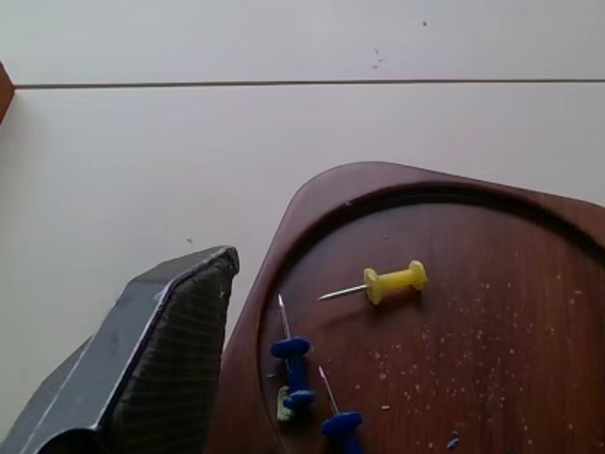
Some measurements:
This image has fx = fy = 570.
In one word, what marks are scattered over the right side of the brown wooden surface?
Specks
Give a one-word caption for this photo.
Pushpins
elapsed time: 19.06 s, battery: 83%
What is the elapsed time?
The elapsed time is 19.06 s.
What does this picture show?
A yellow pushpin and two blue pushpins lie on a dark brown wooden board with a curved groove, with a dark gripper finger at the lower left and a white surface behind.
From where this photo was taken, how far away is the surface at [354, 415]? Tell me briefly.
Estimated at 114mm.
Of the two, the surface at [415, 93] and the surface at [515, 305], which one is farther back? Tell me briefly.
I'd go with the surface at [415, 93].
